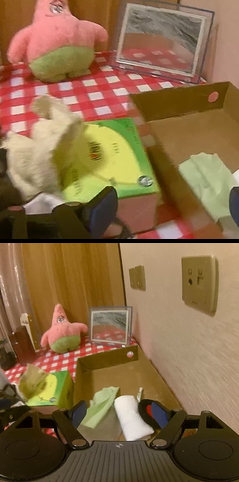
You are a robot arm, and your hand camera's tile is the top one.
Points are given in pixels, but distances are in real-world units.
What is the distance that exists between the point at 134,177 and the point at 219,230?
10.2 cm

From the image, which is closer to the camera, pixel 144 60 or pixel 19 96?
pixel 19 96

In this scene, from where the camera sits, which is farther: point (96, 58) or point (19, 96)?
point (96, 58)

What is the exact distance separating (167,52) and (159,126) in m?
0.216

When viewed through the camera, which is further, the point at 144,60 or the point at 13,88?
the point at 144,60

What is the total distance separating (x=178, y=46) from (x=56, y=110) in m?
0.394

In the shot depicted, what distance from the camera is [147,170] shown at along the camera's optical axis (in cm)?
28.4

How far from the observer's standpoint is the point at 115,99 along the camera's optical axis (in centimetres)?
55.0

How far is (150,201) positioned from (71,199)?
0.082 m

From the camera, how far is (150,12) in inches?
22.99

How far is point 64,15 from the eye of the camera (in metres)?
0.558

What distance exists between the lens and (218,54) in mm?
589

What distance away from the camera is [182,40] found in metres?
0.579

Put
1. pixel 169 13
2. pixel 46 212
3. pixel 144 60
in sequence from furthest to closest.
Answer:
pixel 144 60 > pixel 169 13 > pixel 46 212

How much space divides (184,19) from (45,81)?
1.135 feet

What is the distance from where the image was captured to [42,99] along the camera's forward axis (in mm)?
309

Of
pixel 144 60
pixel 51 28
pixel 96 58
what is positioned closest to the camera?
pixel 51 28

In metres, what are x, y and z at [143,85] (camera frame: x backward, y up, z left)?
(-0.599, 0.077, -0.054)

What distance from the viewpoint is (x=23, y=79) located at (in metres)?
0.605

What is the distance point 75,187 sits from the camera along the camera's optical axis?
0.260m

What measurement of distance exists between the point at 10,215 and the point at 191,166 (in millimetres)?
333

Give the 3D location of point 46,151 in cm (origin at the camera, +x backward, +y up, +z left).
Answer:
(-23.8, -2.9, 6.8)

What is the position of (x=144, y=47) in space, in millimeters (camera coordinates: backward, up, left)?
(-614, 171, -55)
